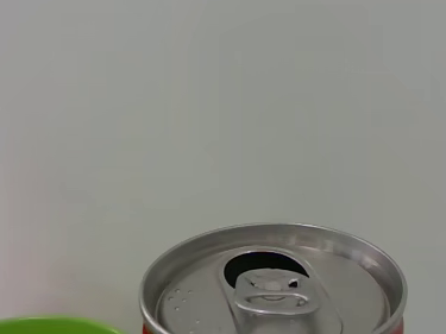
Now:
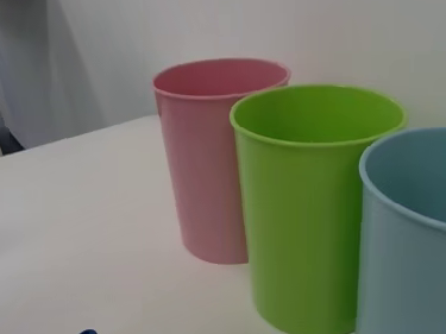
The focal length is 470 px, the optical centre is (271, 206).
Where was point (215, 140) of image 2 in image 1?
out of view
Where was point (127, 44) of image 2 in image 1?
out of view
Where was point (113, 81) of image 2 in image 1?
out of view
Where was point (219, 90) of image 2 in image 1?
out of view
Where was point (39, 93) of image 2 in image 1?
out of view
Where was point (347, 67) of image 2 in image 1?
[98, 260]
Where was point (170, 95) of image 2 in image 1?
out of view
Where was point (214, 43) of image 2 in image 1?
out of view
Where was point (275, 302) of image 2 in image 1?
out of view
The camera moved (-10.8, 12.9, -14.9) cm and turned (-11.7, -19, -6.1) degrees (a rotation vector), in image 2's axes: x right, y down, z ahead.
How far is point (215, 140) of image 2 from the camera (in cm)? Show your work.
In image 1: out of view, so can't triangulate
Depth ≈ 50.1 cm
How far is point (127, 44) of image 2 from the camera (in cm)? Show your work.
In image 1: out of view, so can't triangulate
Depth ≈ 108.1 cm
